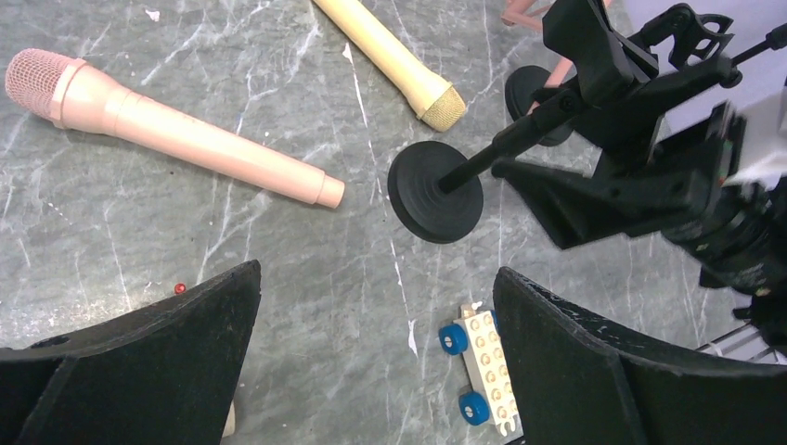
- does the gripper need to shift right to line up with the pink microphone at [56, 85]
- no
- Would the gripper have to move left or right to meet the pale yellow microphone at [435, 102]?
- right
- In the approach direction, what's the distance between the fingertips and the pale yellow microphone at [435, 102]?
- around 271 millimeters
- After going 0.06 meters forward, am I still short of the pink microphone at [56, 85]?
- yes
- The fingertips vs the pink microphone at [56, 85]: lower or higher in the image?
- lower
